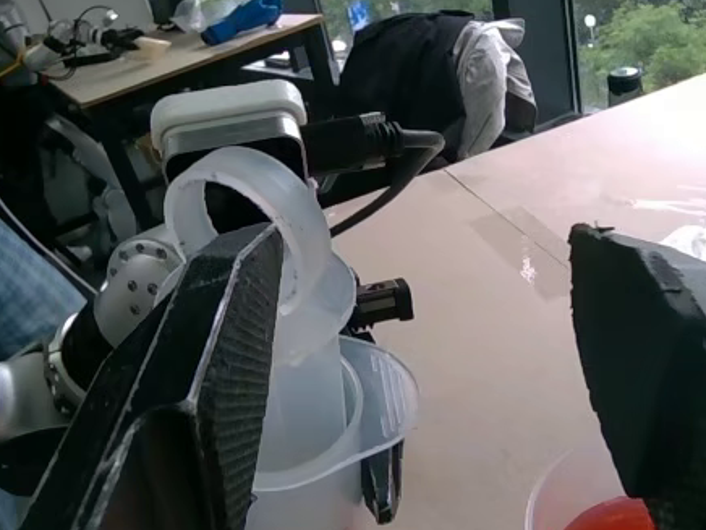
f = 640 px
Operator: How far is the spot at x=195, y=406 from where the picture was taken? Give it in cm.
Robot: 6.2
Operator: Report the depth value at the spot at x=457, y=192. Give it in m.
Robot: 0.662
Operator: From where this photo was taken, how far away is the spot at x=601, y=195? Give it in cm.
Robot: 57.6
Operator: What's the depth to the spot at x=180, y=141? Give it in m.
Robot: 0.197
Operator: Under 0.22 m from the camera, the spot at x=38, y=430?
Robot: no
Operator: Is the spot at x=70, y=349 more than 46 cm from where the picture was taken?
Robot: no
